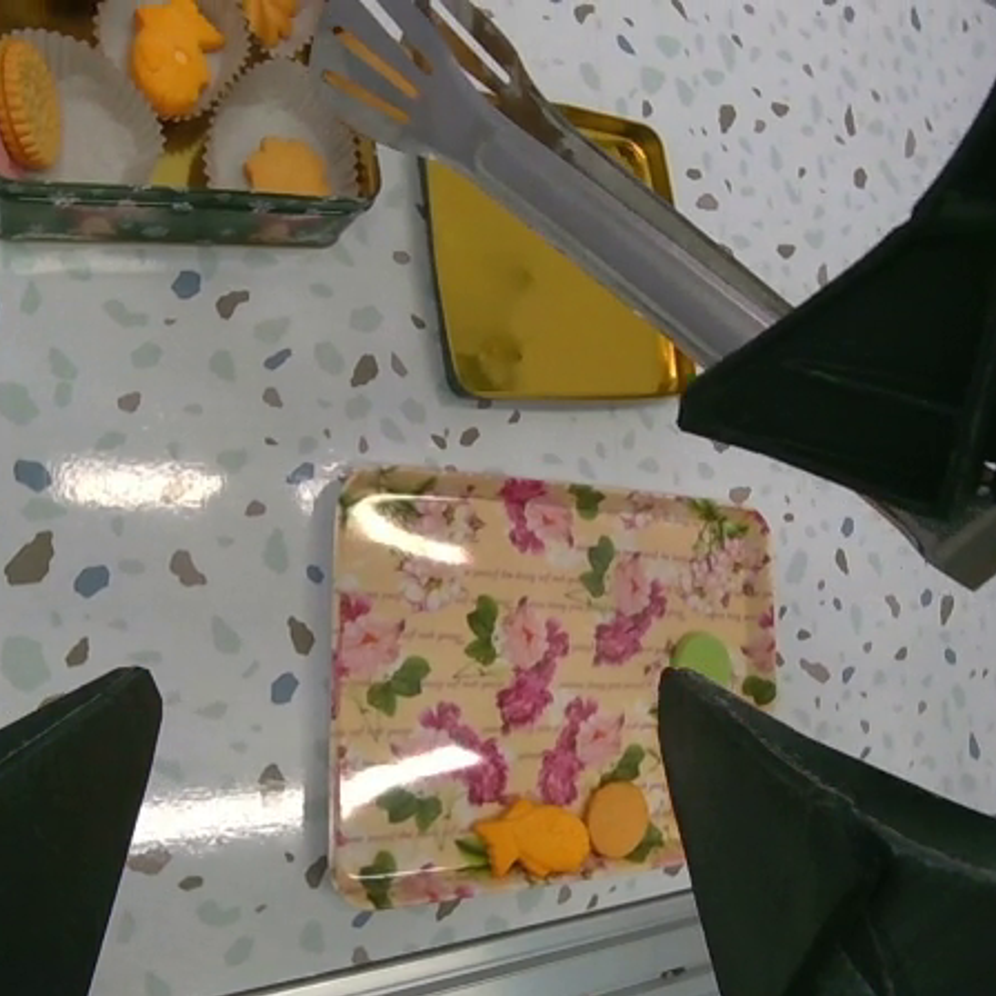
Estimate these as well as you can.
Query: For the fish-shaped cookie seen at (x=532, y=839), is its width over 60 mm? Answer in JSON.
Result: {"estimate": false}
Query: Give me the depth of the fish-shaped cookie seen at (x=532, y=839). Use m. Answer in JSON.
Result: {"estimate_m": 0.447}
